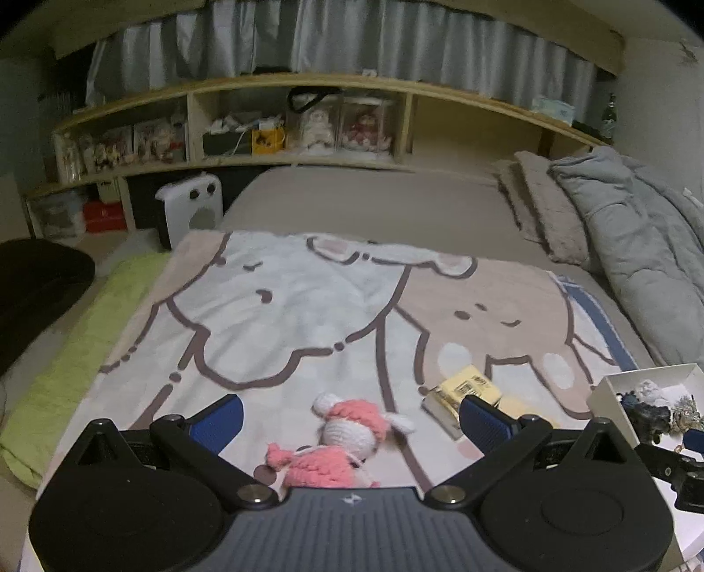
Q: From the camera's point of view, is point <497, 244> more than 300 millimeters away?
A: yes
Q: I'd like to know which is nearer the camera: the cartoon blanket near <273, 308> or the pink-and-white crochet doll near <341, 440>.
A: the pink-and-white crochet doll
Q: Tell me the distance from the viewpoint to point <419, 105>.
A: 1036 millimeters
